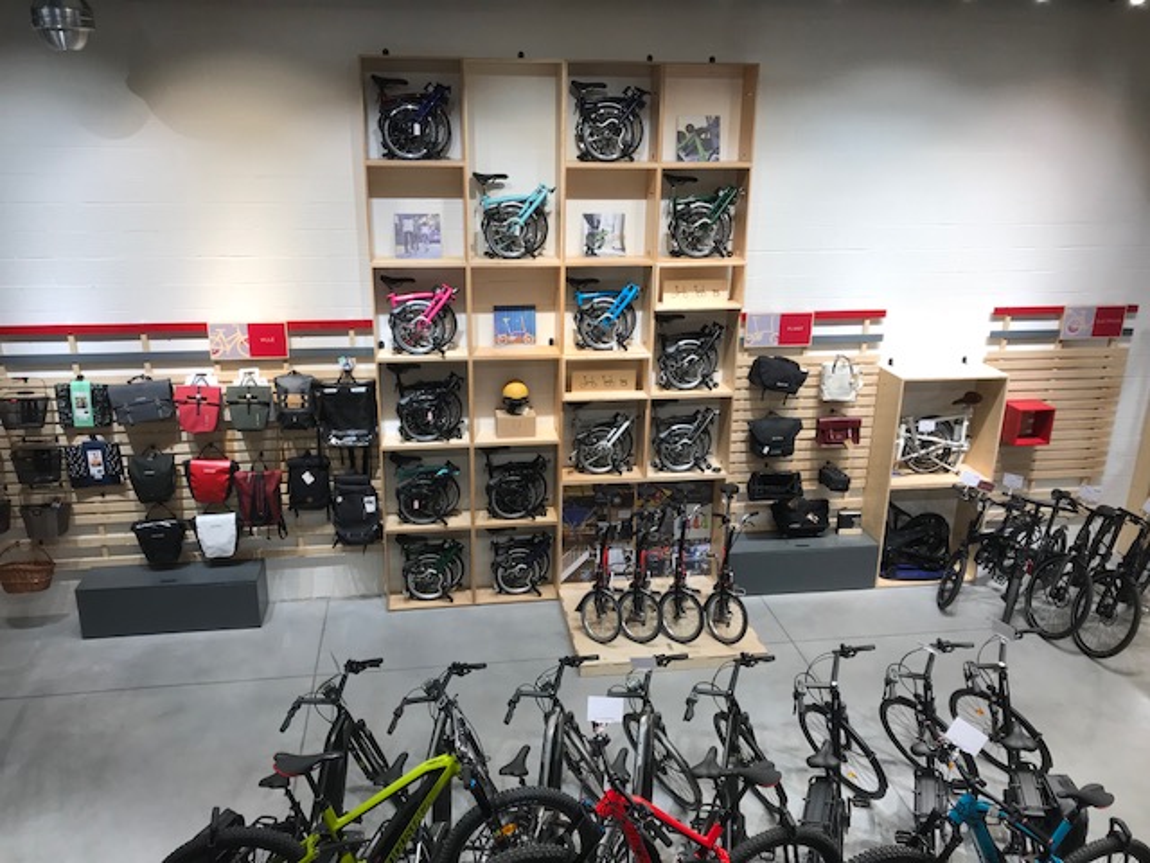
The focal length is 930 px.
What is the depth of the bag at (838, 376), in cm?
810.6
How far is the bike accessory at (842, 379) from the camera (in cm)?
810.6
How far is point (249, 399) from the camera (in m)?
7.394
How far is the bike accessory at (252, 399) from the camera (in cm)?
746.9
